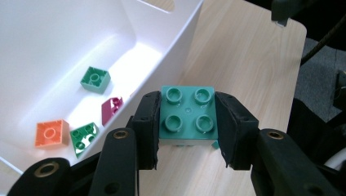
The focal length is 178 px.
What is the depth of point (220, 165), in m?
0.251
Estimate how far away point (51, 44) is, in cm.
24.6
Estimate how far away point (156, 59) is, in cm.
32.1
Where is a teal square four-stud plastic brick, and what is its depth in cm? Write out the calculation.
Position in the image: (188, 117)
Edge pixels: (188, 86), (188, 144)
Span in the image = 144 − 86 = 58 px
True span ≈ 3.6 cm
Distance = focal length × true span / span in the image = 178 × 3.6 / 58 = 11.0 cm
